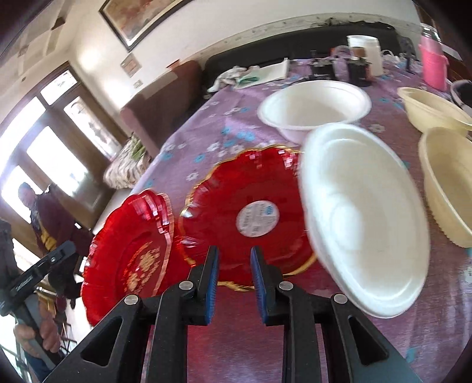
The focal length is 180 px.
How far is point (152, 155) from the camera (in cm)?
140.3
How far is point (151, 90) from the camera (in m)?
1.109
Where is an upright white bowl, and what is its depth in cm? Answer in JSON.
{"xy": [315, 108], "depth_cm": 23.5}
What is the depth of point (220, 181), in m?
0.224
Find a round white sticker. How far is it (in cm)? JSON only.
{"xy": [256, 217], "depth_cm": 19.1}
